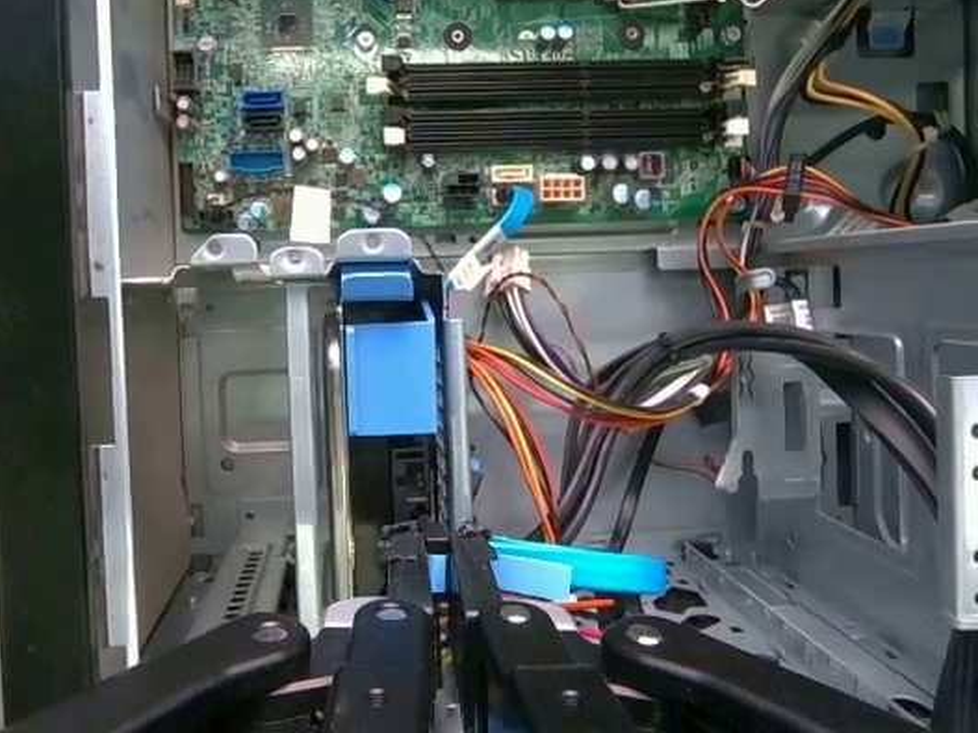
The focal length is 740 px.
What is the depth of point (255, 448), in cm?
32.8
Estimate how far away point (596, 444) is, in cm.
27.6
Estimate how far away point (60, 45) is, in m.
0.152
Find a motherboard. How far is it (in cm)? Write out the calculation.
Location: (407, 45)
Endpoints: (173, 37), (743, 37)
Span in the image = 743 − 173 = 570 px
True span ≈ 24.7 cm
Distance from the camera = focal length × true span ÷ span in the image = 740 × 24.7 ÷ 570 = 32.1 cm
